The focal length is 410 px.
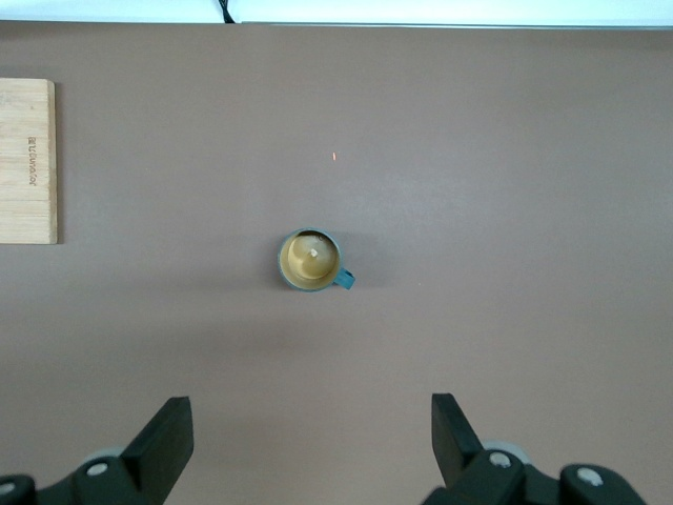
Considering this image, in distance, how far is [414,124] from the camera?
23.77 inches

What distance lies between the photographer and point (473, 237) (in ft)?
2.017

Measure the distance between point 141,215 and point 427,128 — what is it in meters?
0.447

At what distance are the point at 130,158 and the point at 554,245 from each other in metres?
0.652

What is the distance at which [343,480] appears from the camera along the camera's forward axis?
63.8cm

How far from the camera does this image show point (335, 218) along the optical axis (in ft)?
2.006

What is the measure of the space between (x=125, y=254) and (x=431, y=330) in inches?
18.88

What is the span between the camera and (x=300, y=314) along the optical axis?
62.0cm

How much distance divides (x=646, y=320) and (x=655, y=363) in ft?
0.232

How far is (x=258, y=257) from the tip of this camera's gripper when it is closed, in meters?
0.467

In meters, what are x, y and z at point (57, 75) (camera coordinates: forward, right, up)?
(0.595, -0.416, 0.264)

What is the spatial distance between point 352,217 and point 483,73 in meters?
0.288

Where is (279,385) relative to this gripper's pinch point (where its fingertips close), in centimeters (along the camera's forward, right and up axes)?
(46.3, -8.2, -14.3)

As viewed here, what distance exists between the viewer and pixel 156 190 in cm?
60.7

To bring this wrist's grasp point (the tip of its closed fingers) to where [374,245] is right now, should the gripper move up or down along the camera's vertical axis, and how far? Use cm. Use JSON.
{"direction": "up", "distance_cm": 7.3}

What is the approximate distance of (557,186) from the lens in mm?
611

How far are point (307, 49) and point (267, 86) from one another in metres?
0.080

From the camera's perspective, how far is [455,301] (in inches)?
24.44

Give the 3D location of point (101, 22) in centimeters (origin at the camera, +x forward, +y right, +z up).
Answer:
(59.1, -34.9, 34.0)

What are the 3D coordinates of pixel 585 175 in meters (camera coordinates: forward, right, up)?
(0.610, 0.372, 0.119)

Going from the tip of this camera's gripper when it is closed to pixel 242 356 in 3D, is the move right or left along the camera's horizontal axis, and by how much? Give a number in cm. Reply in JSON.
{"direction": "left", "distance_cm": 13.8}

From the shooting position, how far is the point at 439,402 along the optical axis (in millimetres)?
143
